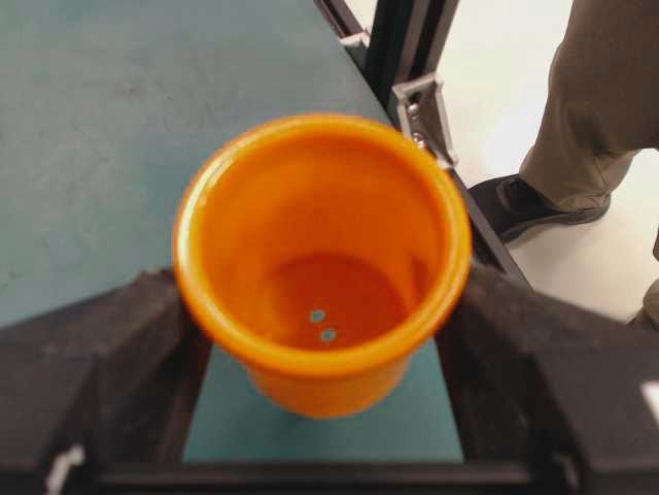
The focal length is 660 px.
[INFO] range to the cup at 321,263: 0.169 m.
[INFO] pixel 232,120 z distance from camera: 0.242 m.
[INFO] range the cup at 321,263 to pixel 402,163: 0.041 m.
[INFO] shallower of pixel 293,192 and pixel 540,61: Pixel 293,192.
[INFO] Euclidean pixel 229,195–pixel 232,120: 0.107 m.
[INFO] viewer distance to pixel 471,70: 1.257 m.
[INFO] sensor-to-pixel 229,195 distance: 0.142 m.
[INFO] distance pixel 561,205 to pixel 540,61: 0.414 m.
